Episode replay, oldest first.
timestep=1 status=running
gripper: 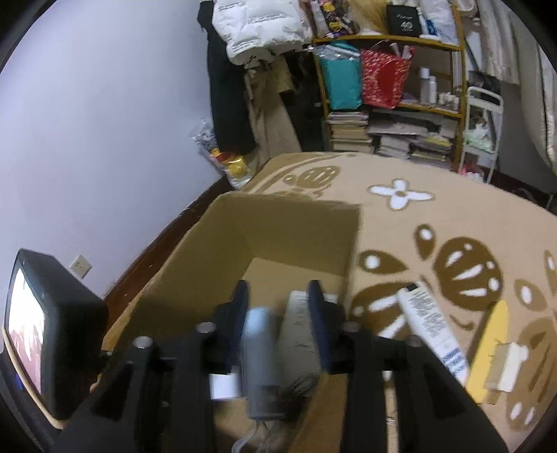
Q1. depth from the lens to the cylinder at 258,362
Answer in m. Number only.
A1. 0.160

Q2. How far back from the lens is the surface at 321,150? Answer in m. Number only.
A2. 1.095

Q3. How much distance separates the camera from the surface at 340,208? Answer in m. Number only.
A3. 0.168

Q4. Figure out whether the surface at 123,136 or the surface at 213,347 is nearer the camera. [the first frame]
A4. surface at 213,347

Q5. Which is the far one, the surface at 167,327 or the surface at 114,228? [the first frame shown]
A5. surface at 114,228

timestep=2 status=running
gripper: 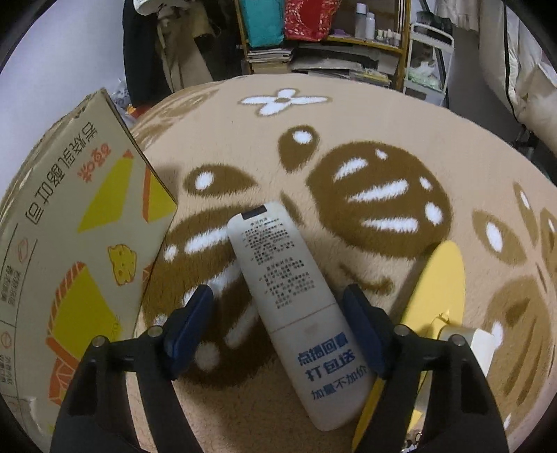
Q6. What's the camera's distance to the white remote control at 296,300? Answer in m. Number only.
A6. 0.100

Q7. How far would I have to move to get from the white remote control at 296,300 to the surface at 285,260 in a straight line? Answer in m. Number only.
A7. 0.023

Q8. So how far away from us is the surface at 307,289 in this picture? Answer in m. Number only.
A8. 0.103

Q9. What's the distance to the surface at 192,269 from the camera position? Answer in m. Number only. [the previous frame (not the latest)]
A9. 0.193

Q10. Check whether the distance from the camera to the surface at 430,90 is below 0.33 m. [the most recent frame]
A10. No

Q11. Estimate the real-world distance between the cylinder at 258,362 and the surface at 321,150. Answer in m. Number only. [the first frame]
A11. 1.115

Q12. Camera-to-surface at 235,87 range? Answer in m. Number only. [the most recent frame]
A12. 0.292

